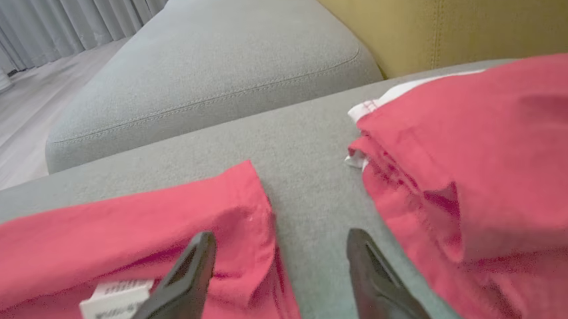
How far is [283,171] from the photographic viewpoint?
209 millimetres

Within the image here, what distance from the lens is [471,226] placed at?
101 mm

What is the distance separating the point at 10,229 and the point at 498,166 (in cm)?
24.0

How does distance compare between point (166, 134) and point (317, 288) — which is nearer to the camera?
point (317, 288)

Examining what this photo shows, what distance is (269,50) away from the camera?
1.734 feet

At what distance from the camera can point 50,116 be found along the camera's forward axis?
181.1 cm

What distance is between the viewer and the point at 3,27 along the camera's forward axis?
10.274ft

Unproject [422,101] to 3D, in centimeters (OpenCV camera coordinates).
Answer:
(7.2, -3.0, 18.0)

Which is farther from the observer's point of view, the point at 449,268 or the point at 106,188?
the point at 106,188

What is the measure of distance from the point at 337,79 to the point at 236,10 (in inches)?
16.46

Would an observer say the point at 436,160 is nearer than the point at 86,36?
Yes

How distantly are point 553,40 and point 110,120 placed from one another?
0.593 m

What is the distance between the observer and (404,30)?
462mm

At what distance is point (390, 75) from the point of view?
527mm

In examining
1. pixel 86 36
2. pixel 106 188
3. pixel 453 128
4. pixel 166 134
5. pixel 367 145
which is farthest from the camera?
pixel 86 36

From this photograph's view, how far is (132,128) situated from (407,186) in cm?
44.6

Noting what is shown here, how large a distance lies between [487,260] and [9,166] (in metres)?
1.758

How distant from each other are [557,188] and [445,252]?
0.041 metres

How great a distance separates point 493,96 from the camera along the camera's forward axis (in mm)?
158

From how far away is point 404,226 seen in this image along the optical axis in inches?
5.41

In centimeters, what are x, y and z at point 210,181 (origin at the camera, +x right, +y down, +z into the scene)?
(-4.3, 1.3, 19.3)

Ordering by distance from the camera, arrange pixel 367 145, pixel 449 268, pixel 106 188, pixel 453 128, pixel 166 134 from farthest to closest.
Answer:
pixel 166 134 → pixel 106 188 → pixel 367 145 → pixel 453 128 → pixel 449 268

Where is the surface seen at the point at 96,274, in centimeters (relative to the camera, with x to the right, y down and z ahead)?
(-8.7, 5.2, 14.2)
